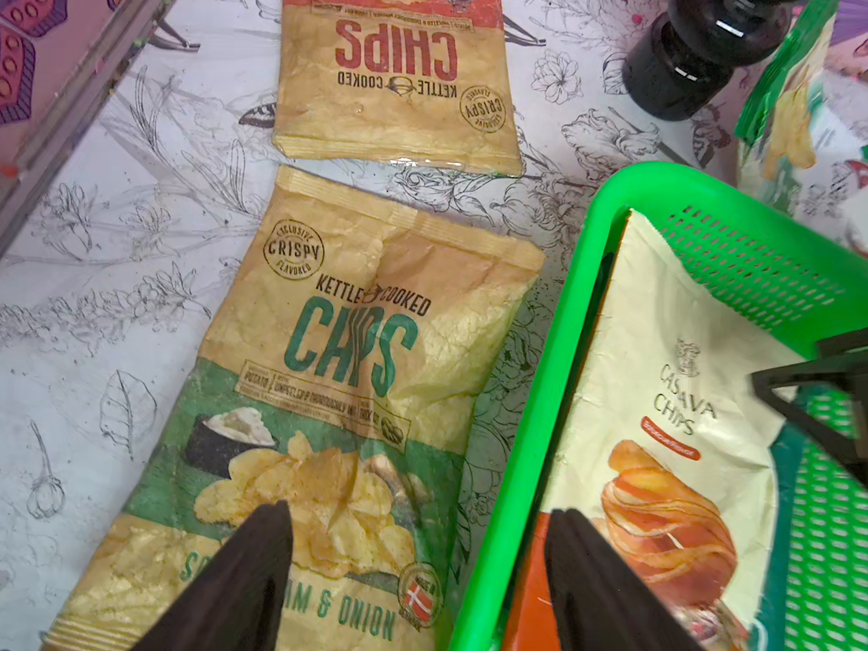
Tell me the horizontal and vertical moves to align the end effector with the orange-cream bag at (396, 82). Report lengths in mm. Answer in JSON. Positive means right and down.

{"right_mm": -22, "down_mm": -63}

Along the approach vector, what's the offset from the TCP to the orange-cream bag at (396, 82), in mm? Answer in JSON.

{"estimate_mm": 347}

